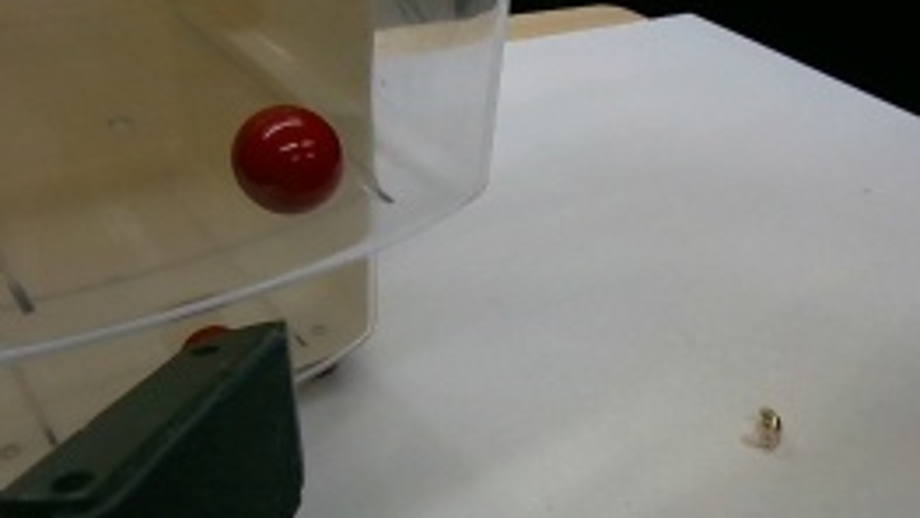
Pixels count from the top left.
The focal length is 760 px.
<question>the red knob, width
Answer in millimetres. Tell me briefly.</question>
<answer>16 millimetres or so.</answer>
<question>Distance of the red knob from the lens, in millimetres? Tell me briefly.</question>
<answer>Maybe 117 millimetres.</answer>
